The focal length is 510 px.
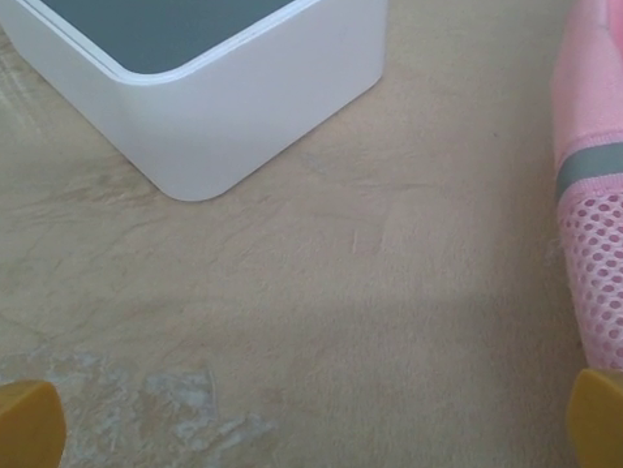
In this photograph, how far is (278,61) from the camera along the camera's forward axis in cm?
17.6

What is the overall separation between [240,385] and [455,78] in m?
0.166

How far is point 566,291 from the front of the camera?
169 mm

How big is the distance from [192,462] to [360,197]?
0.354ft

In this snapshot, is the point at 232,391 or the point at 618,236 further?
the point at 232,391

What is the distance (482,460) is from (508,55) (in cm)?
18.4

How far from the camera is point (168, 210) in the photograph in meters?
0.199

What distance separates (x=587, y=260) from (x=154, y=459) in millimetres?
130

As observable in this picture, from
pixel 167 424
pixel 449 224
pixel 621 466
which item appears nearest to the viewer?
pixel 621 466

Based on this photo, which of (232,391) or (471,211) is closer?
(232,391)

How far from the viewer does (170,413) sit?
15.5 centimetres

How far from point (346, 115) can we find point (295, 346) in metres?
0.108

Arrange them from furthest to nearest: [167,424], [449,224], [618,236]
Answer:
[449,224] → [167,424] → [618,236]

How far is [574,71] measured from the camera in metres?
0.152

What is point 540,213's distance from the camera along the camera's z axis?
188 mm

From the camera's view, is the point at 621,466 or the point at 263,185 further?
the point at 263,185

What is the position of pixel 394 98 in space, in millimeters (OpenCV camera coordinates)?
(37, -61, 228)

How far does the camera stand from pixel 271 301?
17.4cm

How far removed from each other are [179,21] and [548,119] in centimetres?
15.5

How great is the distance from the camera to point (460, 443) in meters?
0.145

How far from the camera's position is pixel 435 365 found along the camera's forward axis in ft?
0.518

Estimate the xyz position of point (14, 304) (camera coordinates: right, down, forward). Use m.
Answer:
(-0.106, 0.025, 0.180)

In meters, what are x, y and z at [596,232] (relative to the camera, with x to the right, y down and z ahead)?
(0.072, 0.000, 0.128)
